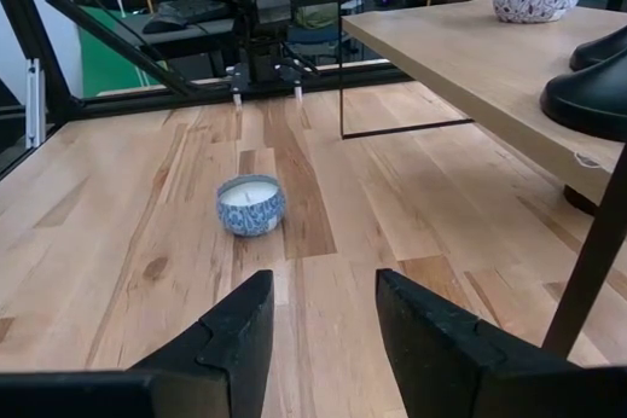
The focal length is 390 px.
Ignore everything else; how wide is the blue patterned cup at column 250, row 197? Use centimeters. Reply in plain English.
The blue patterned cup at column 250, row 197: about 6.0 cm.
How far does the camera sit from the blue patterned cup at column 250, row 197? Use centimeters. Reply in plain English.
36.0 cm or so.
